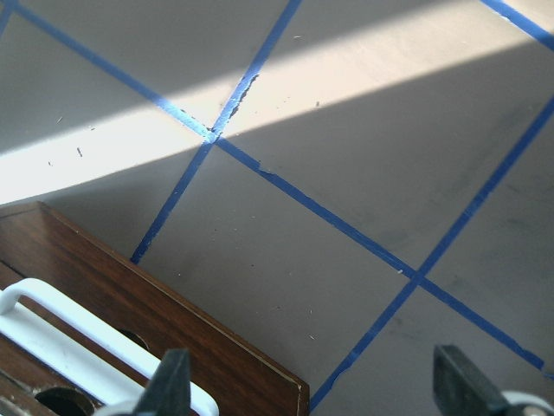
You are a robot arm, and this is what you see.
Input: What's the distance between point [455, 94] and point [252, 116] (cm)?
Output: roughly 18.5 centimeters
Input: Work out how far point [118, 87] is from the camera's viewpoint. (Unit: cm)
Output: roughly 39.2 centimeters
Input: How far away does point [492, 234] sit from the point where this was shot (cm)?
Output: roughly 37.4 centimeters
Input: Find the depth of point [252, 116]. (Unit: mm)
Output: roughly 382 millimeters
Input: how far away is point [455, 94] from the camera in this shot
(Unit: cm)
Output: roughly 35.8 centimeters
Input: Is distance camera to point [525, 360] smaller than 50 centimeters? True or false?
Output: true
